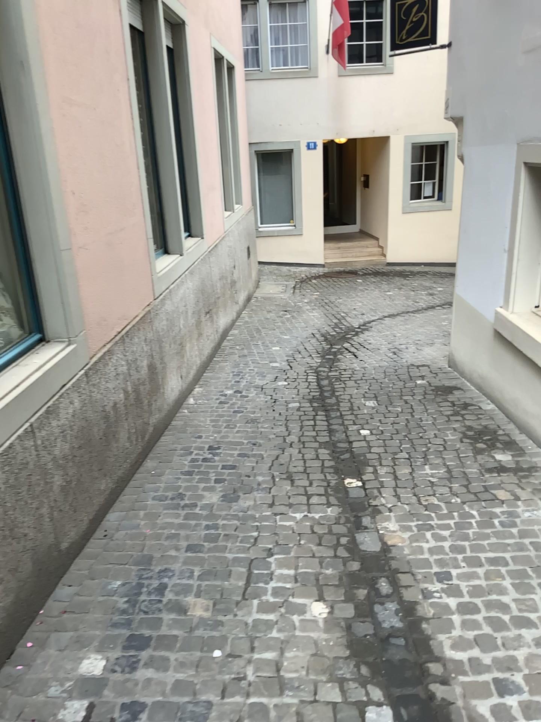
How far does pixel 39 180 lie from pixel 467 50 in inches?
130

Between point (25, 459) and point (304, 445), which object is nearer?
point (25, 459)

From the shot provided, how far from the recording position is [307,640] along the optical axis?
2.31 metres

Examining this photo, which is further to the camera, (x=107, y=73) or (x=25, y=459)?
(x=107, y=73)

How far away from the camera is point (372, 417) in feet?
15.1

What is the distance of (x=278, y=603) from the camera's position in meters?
2.53

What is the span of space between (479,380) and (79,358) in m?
3.27

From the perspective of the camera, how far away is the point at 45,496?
258 cm

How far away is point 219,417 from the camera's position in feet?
15.6

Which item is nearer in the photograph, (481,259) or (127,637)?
(127,637)

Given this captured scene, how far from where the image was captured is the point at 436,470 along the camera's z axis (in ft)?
12.0

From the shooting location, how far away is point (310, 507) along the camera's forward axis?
3316mm

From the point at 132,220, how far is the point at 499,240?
2.68 m

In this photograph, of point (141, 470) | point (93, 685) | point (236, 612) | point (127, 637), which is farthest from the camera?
point (141, 470)

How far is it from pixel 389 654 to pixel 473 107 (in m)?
3.74

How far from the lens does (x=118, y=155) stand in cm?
357

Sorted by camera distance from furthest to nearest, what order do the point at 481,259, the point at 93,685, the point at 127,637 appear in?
the point at 481,259 > the point at 127,637 > the point at 93,685

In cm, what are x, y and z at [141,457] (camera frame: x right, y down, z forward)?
(-85, 69, 399)

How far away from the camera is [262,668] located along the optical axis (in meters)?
2.16

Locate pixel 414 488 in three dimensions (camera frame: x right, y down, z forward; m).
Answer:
(0.84, 0.78, 3.46)

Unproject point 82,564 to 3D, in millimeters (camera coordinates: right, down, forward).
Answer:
(-876, 985, 2803)

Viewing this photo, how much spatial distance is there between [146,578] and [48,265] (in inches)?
60.4

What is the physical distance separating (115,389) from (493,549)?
7.24 feet
